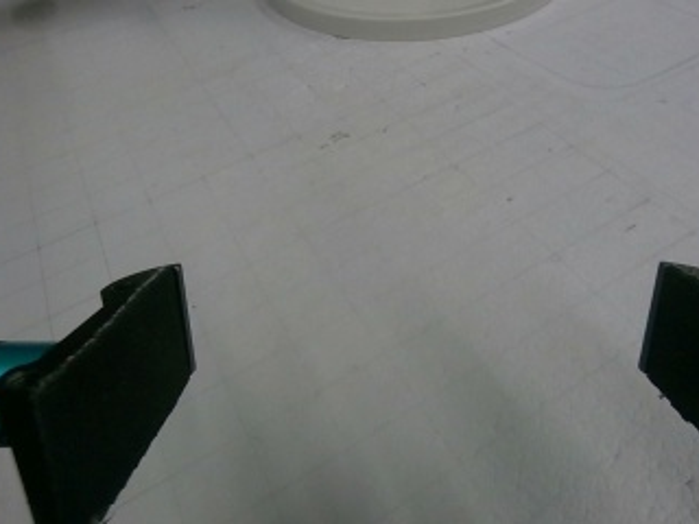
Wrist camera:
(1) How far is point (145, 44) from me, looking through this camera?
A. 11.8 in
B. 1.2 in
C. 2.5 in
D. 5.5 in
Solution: A
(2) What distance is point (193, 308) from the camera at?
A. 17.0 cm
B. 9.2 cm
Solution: A
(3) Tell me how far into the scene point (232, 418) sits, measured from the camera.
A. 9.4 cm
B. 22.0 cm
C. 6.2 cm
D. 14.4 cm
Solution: D
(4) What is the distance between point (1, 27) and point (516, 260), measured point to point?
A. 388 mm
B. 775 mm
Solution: A
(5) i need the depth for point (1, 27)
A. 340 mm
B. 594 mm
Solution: A
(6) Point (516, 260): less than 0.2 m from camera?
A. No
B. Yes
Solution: B
